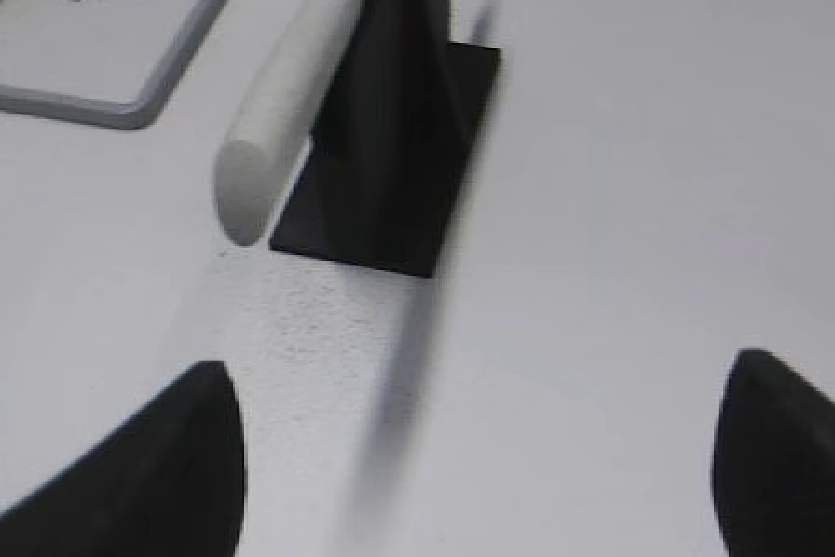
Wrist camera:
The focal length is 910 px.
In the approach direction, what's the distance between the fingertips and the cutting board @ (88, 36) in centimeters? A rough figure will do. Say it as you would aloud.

Forty centimetres.

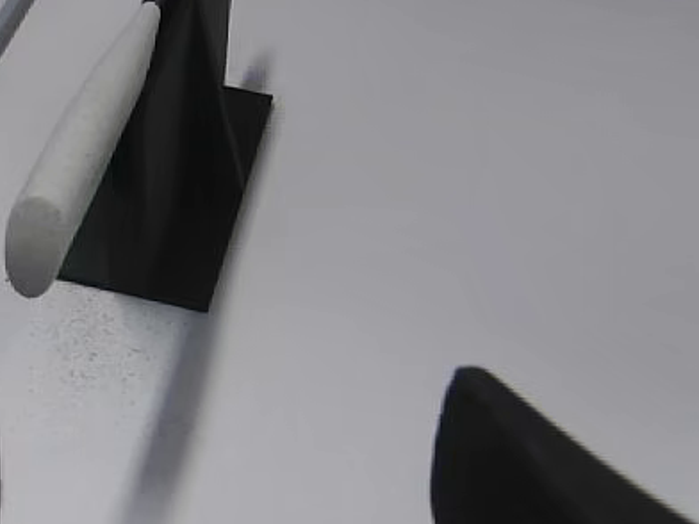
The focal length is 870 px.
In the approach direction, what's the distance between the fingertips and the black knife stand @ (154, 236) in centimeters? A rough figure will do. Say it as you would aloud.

Twenty-seven centimetres.

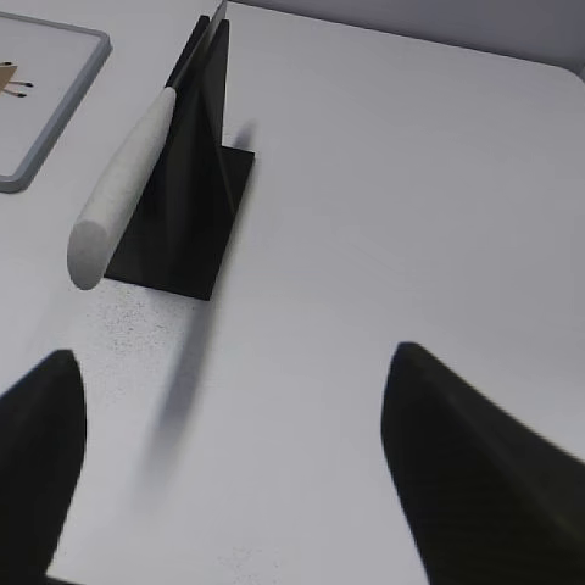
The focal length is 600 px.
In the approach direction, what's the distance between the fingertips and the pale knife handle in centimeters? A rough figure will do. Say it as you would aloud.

Fourteen centimetres.

